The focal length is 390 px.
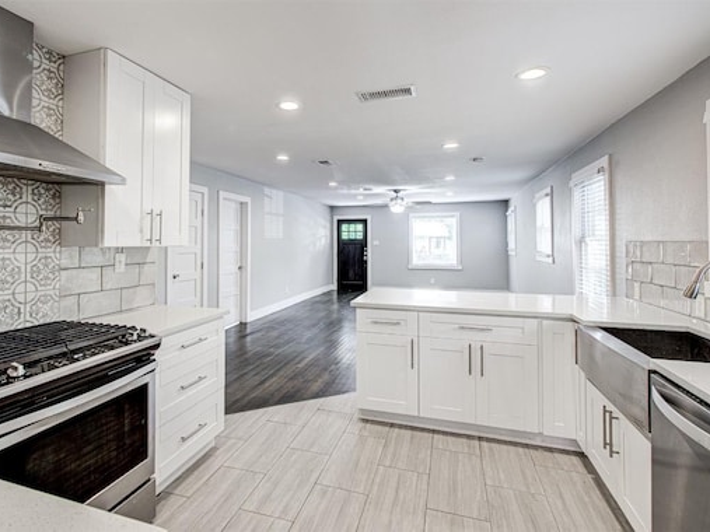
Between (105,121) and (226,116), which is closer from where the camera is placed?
(105,121)

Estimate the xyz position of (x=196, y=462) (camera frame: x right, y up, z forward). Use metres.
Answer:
(-0.98, -1.21, 2.35)

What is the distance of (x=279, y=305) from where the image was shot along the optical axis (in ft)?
24.8

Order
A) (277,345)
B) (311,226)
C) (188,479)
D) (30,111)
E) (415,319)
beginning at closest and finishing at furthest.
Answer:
(30,111) < (188,479) < (415,319) < (277,345) < (311,226)

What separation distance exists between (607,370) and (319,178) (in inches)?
195

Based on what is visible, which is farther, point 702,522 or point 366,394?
point 366,394

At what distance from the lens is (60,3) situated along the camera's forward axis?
1.68 m

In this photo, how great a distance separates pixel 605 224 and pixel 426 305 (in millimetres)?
2132

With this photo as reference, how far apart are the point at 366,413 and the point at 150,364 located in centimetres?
172

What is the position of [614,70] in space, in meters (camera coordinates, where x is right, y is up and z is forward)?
(1.58, 1.20, 2.53)

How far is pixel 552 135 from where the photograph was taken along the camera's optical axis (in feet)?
13.1

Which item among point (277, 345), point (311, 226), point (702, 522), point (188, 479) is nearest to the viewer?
point (702, 522)

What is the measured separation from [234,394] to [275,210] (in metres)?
4.52

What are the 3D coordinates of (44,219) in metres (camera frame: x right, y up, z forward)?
(-1.61, 0.24, 1.92)

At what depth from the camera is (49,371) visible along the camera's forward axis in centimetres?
135

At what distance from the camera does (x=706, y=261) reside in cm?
238

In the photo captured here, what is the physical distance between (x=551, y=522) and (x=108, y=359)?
2195 millimetres

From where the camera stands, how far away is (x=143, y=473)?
5.90 ft

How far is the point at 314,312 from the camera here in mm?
7369

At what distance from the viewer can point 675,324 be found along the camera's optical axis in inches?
87.1

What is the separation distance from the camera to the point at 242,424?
2.86m

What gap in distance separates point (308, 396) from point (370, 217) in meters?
7.74

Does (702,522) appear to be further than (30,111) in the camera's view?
No
